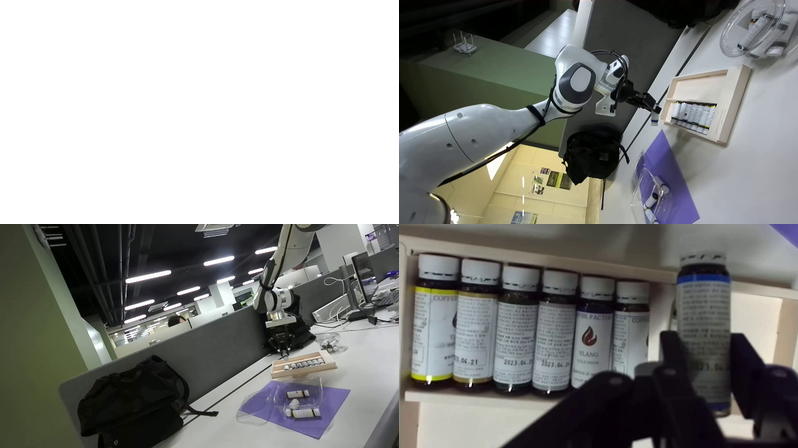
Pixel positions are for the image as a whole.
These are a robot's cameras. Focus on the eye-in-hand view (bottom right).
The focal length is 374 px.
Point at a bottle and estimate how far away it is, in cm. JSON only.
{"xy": [704, 304], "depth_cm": 16.5}
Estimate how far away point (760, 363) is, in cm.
13.8
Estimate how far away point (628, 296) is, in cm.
23.6
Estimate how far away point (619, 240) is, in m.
0.251
